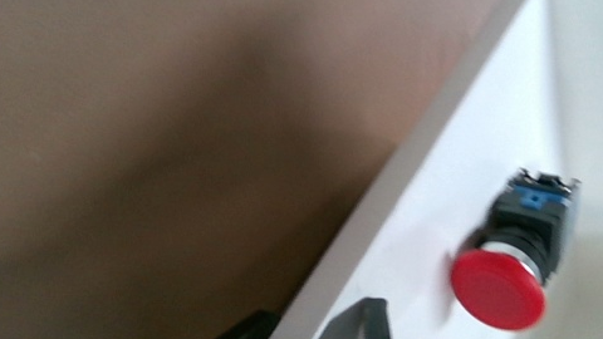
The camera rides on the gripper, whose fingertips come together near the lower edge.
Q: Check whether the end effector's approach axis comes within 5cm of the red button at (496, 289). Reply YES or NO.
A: NO
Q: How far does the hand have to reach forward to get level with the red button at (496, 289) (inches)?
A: 1.2
